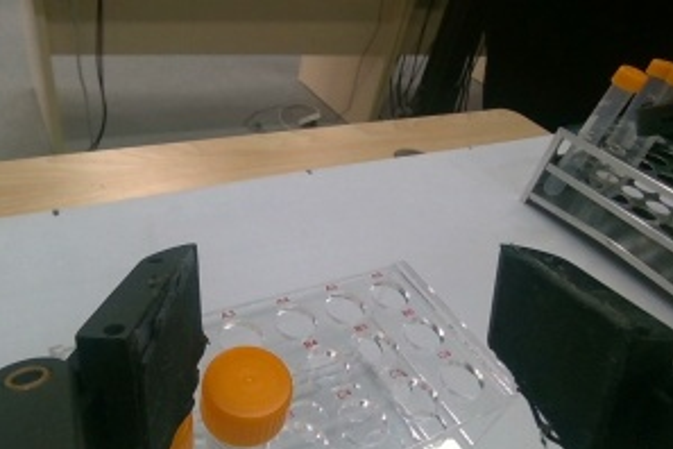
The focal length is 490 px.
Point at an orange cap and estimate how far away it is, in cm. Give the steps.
Location: (248, 384)
Endpoints: (246, 348), (246, 445)
Apparent size = 445 - 348 = 97 px
True size: about 2.2 cm
Depth = focal length * true size / apparent size = 490 * 2.2 / 97 = 11.1 cm
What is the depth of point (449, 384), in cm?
18.8
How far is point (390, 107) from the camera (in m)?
1.93
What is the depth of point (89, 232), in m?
0.32
